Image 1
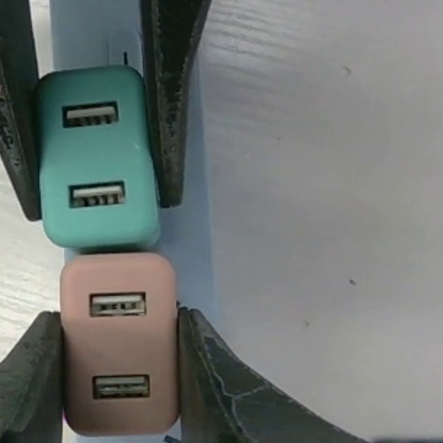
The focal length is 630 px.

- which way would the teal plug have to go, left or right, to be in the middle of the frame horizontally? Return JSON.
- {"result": "right"}
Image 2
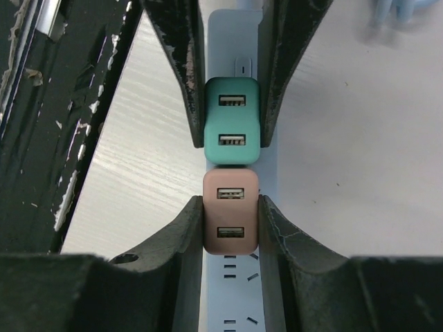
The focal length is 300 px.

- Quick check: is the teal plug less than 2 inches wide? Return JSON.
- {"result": true}
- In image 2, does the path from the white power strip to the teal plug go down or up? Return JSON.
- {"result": "up"}
